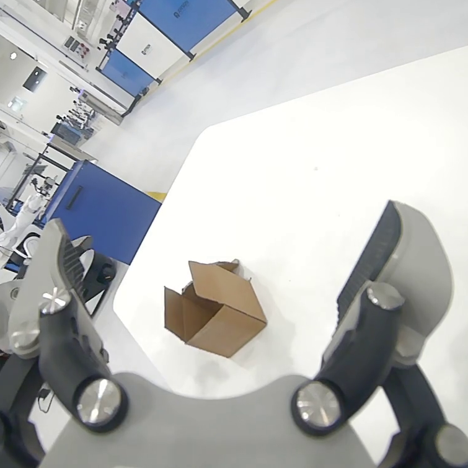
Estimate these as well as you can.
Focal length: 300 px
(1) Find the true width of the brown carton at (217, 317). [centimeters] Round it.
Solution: 12 cm
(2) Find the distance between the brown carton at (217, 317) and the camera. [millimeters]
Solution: 371 mm
